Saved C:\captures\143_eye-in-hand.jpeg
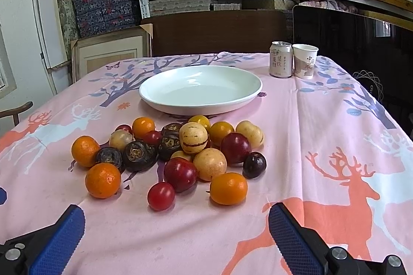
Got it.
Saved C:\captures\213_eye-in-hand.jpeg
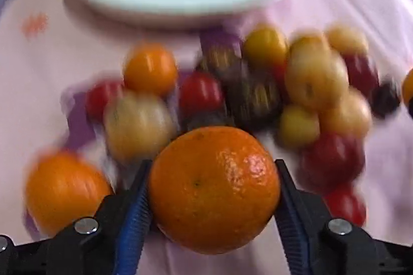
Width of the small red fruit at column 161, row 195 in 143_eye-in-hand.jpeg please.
Maybe 3.1 centimetres.
